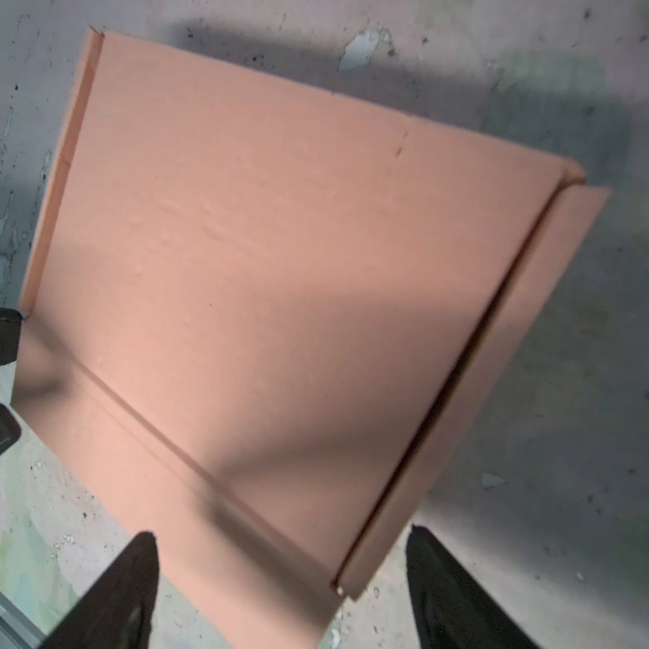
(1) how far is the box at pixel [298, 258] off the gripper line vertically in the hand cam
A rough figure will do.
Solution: That's 6 centimeters up, gripper frame.
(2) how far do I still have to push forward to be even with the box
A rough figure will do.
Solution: 3 centimeters.
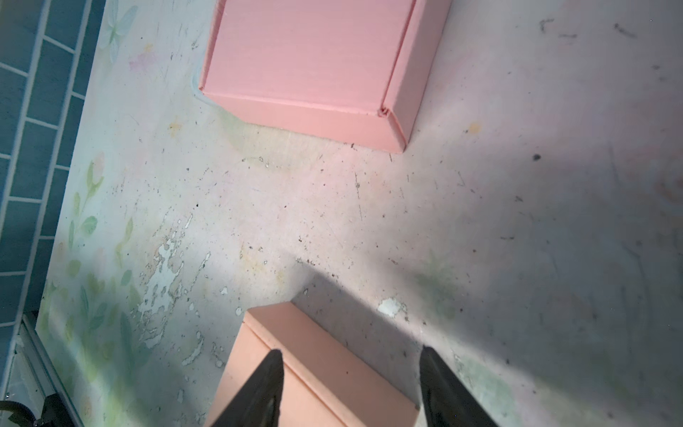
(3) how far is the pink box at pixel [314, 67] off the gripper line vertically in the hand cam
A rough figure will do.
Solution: That's 10 centimeters up, gripper frame.
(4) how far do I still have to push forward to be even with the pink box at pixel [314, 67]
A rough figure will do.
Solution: 9 centimeters.
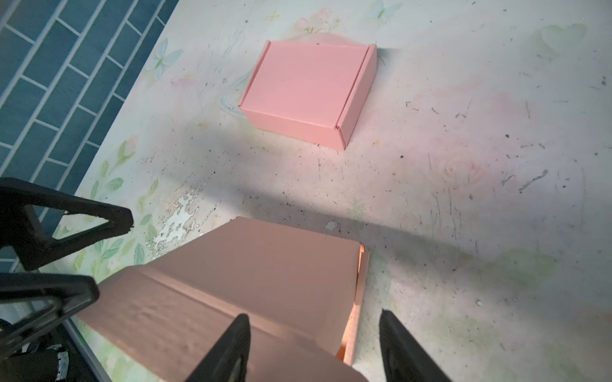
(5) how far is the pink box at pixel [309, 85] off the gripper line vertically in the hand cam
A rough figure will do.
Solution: That's 9 centimeters up, gripper frame.
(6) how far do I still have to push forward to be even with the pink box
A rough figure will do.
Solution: 23 centimeters.
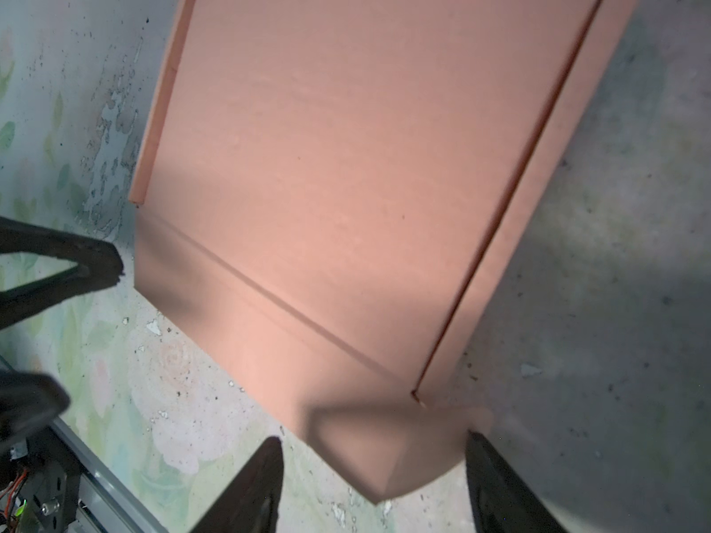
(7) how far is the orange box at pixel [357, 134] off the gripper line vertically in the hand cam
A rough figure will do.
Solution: That's 8 centimeters up, gripper frame.
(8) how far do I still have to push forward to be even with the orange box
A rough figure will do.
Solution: 4 centimeters.
